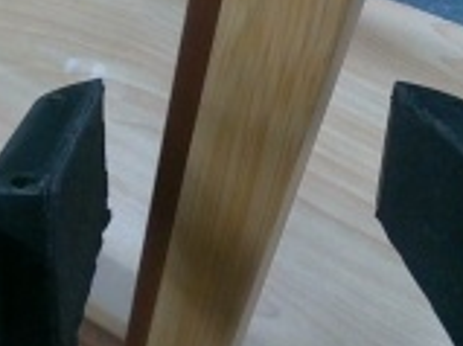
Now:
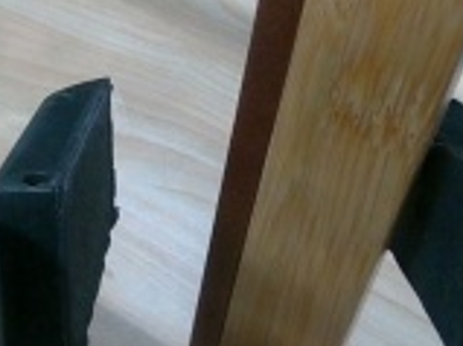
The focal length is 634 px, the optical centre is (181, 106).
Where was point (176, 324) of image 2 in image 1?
[135, 247]
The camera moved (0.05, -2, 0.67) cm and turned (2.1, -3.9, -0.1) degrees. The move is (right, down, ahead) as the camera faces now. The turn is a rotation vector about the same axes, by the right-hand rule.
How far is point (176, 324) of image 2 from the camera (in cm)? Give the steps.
Match in image 1: (135, 247)
Lens distortion: small
Without the rotation = (135, 247) rotated by (-2.1, 3.9, 0.1) degrees = (178, 271)
Shift in y = 271 - 324 = -53 px
Pixels from centre = 271 - 106 = 165 px
Depth = (focal length · move down - pixels from centre · move ahead) / shift = (634 · (-2) - 165 · 0.67) / (-53) = (-1268 - 110.55) / (-53) = -1378.55 / (-53) = 26.0 cm
